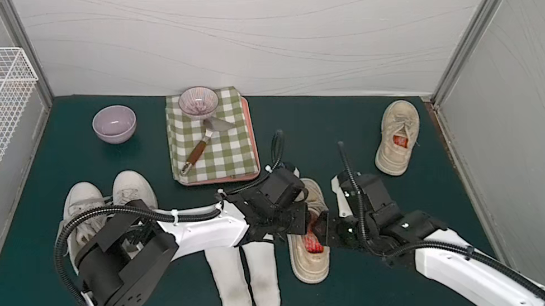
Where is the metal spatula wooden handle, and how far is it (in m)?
(212, 124), 1.183 m
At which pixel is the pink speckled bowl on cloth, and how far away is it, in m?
(195, 101), 1.192 m
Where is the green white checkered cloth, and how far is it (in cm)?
(228, 153), 110.5 cm
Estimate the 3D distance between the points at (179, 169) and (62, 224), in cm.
30.3
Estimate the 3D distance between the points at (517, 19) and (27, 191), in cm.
124.4
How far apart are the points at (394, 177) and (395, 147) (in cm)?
8.4
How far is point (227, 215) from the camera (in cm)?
64.1
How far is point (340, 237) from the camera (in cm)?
75.2
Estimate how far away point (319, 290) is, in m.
0.873
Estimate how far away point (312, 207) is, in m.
0.910
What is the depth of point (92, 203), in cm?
92.8
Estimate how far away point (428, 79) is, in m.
1.207
